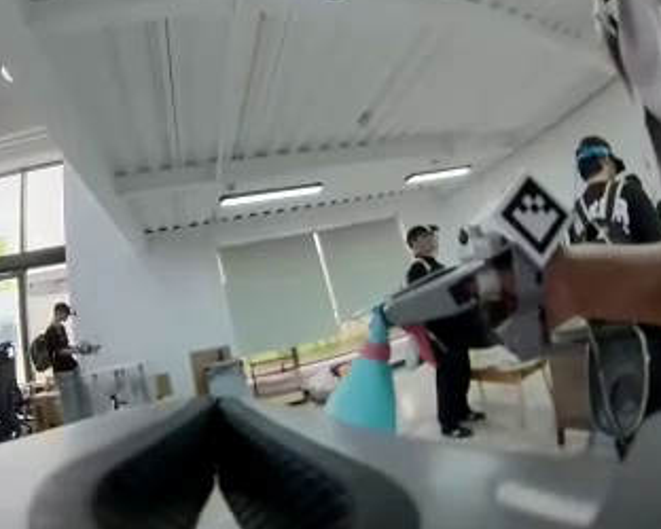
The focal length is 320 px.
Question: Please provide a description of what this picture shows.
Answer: The picture shows a bright, white-walled room with several people standing in it, seen past dark gripper jaws in the foreground, with a turquoise cone-shaped object and a device bearing a black-and-white square marker nearby.

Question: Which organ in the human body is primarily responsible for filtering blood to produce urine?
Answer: The kidneys filter the blood to produce urine.

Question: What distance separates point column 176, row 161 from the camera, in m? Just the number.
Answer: 2.71

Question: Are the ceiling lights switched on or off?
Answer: The ceiling lights appear to be switched on.

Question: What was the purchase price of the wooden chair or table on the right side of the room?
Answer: The photograph does not reveal what that piece of furniture cost.

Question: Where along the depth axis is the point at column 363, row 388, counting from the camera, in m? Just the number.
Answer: 0.31

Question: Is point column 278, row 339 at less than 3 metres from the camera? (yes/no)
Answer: no

